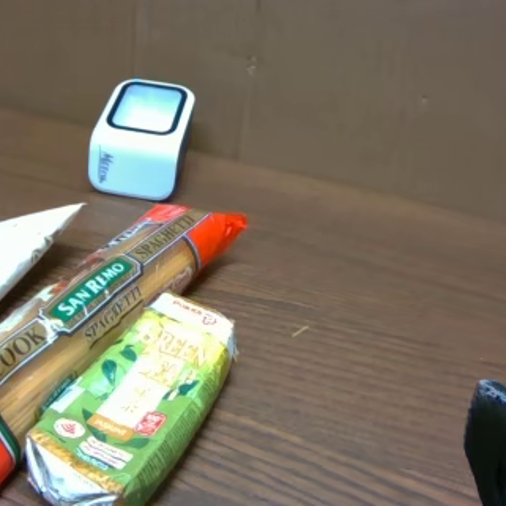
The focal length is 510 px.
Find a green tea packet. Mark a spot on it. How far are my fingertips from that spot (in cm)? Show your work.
Where the fingertips would meet: at (215, 408), depth ≈ 9.5 cm
Green tea packet: at (111, 437), depth ≈ 24.4 cm
Ahead = object depth - fingertip depth = 24.4 - 9.5 = 14.9 cm
Right of the fingertips ≈ -5.0 cm
Down from the fingertips ≈ 6.9 cm
Straight-line distance = √(ahead² + right² + down²) = √(14.9² + (-5.0)² + 6.9²) = 17.2 cm
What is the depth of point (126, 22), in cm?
61.4
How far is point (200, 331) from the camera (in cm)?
30.6
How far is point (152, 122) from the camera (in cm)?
52.0
